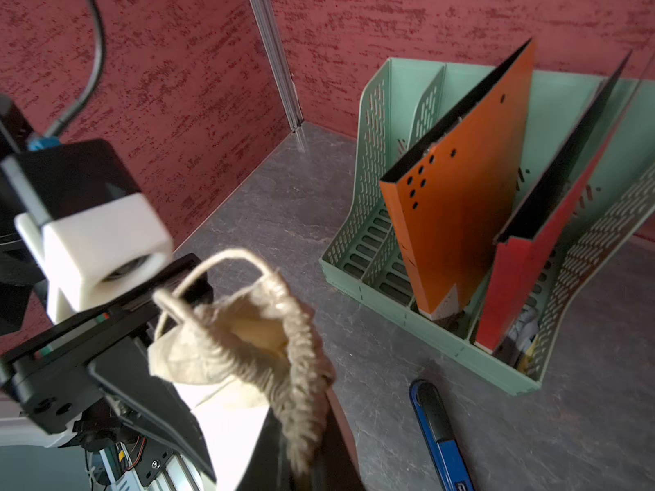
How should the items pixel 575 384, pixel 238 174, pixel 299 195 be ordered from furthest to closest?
pixel 238 174
pixel 299 195
pixel 575 384

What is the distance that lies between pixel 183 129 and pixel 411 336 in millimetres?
637

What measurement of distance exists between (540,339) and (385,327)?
0.207m

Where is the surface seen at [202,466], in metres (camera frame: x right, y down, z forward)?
(-0.056, 0.093, 0.120)

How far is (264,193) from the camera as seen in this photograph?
0.720 metres

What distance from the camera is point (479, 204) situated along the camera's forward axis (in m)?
0.366

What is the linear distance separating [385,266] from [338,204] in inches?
7.33

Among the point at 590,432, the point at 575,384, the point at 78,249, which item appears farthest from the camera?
the point at 575,384

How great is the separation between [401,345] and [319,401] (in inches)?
17.63

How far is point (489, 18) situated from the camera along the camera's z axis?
420 millimetres

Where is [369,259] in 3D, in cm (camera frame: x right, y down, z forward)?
(8.1, 2.6, 56.5)

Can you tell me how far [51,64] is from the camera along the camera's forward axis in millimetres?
395

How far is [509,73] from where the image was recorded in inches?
11.62

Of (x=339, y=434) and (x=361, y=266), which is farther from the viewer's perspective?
(x=361, y=266)

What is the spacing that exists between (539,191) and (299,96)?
28.30 inches

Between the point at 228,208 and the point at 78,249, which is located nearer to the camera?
the point at 78,249

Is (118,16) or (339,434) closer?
(339,434)

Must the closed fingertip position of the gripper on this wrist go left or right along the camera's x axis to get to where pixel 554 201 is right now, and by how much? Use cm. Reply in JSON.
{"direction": "right", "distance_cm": 21.3}

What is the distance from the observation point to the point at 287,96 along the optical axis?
79.3cm

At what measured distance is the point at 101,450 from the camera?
39.7cm

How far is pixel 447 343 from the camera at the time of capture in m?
0.427

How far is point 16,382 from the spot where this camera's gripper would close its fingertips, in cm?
11.8

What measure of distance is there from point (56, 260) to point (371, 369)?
46.7 centimetres

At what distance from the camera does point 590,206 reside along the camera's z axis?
429 mm

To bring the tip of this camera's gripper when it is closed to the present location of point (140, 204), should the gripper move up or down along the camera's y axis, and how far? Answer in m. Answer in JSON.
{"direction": "up", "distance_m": 0.062}

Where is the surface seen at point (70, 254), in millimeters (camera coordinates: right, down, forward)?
(-73, 2, 70)

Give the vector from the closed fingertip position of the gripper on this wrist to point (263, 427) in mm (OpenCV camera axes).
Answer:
(-7, -4, -23)
